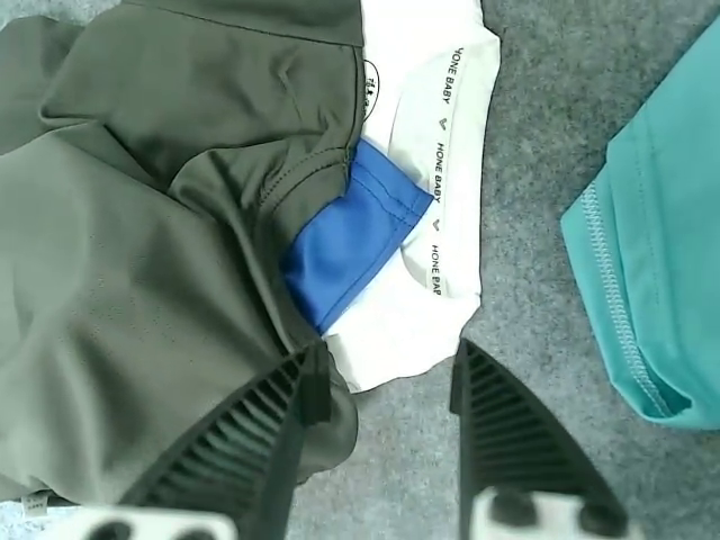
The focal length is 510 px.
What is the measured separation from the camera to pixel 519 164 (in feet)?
0.80

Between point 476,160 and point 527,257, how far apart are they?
0.05 metres

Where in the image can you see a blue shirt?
(348, 236)

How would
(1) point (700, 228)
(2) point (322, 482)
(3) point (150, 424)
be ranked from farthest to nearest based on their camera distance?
(2) point (322, 482)
(1) point (700, 228)
(3) point (150, 424)

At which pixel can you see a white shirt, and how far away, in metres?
(439,169), 0.243 metres

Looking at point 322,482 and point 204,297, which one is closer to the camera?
point 204,297

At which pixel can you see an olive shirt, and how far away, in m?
[124, 259], 0.204 m

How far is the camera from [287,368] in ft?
0.39

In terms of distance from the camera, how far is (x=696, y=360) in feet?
0.78

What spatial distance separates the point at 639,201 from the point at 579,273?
0.04m

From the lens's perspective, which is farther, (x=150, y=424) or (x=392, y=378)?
(x=392, y=378)

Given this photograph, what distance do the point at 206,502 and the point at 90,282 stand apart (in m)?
0.15

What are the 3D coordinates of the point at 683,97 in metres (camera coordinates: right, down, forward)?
(0.144, -0.077, 0.225)

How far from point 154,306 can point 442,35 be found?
0.568ft

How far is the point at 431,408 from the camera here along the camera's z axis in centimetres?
26.2

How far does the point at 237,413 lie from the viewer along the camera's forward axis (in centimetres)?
10.1

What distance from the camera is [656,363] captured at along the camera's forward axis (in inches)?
9.48

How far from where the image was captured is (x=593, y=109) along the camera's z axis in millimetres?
236

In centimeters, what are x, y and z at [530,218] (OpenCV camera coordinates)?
(8.3, -2.5, 24.5)

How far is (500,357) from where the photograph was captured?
0.831 feet
